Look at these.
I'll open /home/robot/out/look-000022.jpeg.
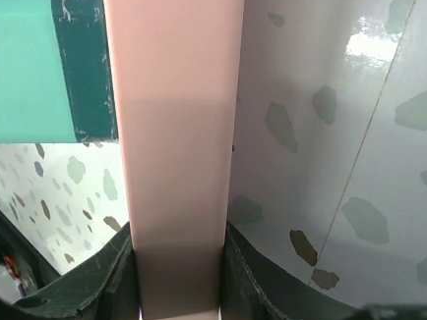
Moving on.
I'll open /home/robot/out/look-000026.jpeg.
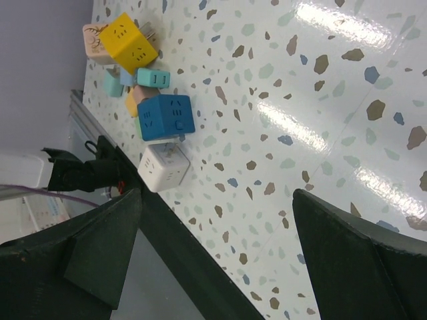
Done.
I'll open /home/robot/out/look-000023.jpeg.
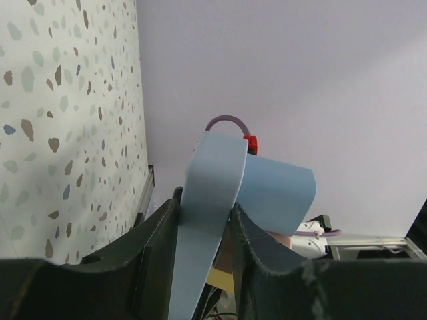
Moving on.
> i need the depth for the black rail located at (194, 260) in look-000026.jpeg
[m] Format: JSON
{"estimate_m": 0.452}
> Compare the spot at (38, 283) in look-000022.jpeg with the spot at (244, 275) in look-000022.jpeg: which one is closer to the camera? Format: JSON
{"estimate": "spot at (244, 275) in look-000022.jpeg"}
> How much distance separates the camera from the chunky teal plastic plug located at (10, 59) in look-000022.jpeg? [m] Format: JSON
{"estimate_m": 0.093}
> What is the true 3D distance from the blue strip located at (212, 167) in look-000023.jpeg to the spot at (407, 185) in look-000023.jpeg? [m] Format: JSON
{"estimate_m": 0.940}
